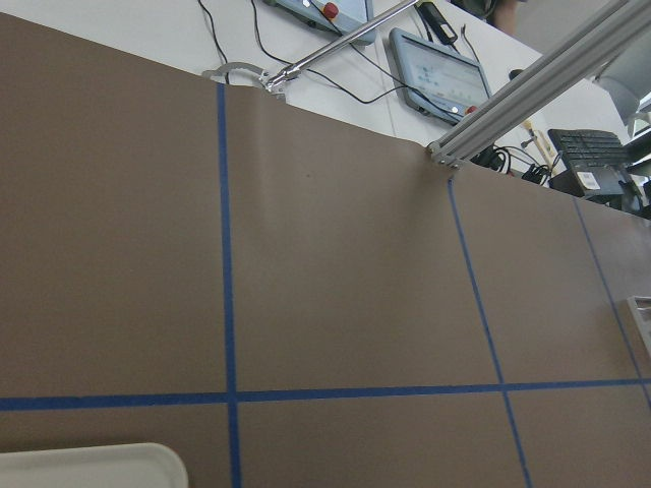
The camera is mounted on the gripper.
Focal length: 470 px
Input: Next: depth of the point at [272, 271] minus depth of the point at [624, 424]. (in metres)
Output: -0.132 m
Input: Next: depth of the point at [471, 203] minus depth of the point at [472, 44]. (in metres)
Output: -0.353 m
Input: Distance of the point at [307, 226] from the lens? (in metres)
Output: 0.529 m
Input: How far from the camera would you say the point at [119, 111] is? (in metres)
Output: 0.485 m
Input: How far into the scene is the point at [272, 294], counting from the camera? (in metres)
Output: 0.477 m
